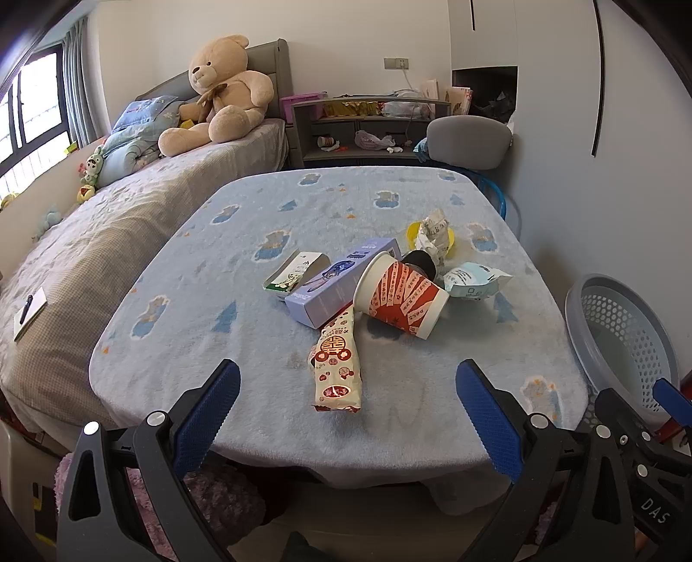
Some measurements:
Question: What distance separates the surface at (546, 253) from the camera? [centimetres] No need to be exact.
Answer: The camera is 69 cm from the surface at (546, 253).

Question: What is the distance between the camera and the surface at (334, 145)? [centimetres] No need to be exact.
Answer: Roughly 134 cm.

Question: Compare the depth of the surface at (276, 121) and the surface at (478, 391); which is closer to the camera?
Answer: Should be the surface at (478, 391).

